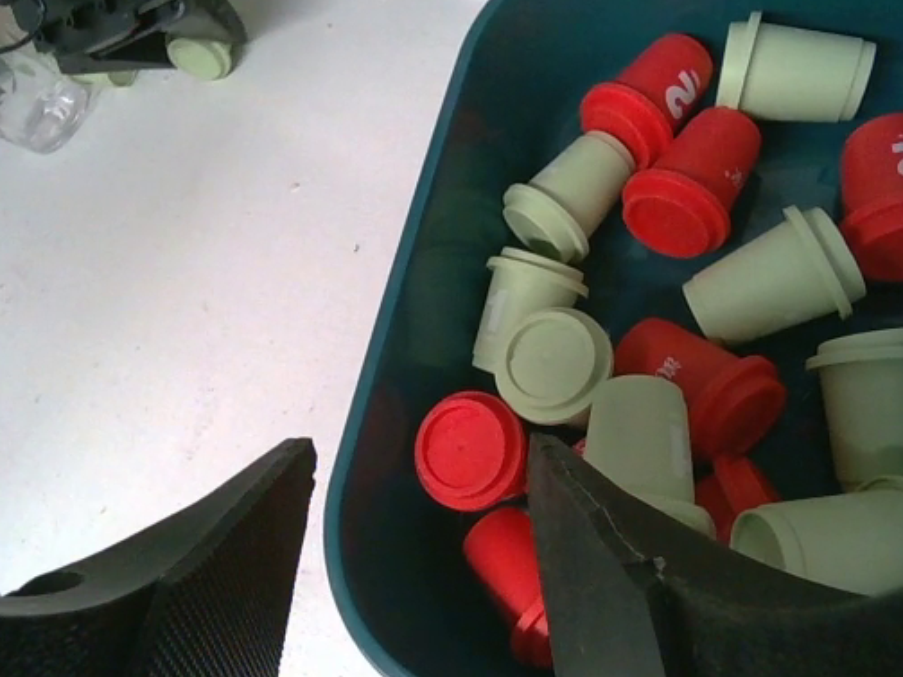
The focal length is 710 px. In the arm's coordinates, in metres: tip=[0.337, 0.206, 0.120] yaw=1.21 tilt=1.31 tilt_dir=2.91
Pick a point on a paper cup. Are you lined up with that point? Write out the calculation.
Paper cup: at (792, 277)
Where the gripper would land if lowered vertically: (555, 539)
Offset right in the picture ≈ 0.086 m
Offset up in the picture ≈ 0.063 m
Picture right, in the arm's axes = (cos(yaw), sin(yaw)) = (cos(1.21), sin(1.21)) = (0.353, 0.936)
Picture up, in the arm's axes = (-sin(yaw), cos(yaw)) = (-0.936, 0.353)
Move = offset right × picture right + offset up × picture up = 0.086 × (0.353, 0.936) + 0.063 × (-0.936, 0.353) = (-0.029, 0.103) m
Goal = tip + move = (0.337, 0.206) + (-0.029, 0.103) = (0.308, 0.309) m
Length of the move = √((-0.029)² + 0.103²) = 0.107 m
Lined up (within 0.02 m)? 0.107 ≥ 0.02, so no
